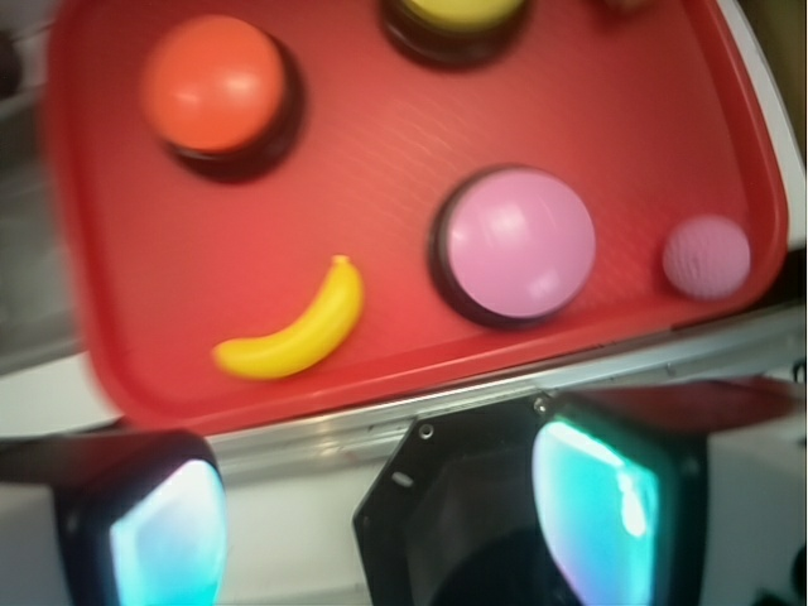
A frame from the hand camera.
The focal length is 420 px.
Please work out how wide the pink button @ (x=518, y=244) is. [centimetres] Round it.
Just about 7 cm.

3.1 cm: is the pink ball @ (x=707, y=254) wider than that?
yes

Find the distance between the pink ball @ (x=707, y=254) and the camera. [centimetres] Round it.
20 cm from the camera.

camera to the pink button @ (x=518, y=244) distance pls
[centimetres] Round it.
The camera is 20 cm from the pink button @ (x=518, y=244).

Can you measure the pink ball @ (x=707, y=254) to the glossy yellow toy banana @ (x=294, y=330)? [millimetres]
My estimate is 215 mm.

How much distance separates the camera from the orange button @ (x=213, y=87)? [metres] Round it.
Close to 0.20 m.

